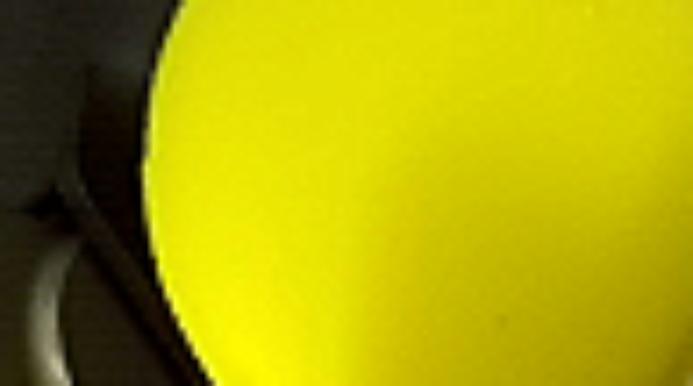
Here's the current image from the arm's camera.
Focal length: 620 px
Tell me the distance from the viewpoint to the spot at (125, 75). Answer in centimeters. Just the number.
25.2
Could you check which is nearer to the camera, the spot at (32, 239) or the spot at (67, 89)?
spot at (32, 239)
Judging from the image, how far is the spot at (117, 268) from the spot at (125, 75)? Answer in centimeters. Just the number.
8.1
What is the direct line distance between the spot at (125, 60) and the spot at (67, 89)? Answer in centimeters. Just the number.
4.0
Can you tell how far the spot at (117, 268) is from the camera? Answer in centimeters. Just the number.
22.7
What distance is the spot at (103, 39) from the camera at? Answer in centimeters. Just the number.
25.5
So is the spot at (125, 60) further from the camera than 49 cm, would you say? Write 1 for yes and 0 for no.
0
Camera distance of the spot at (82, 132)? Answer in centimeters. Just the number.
23.3
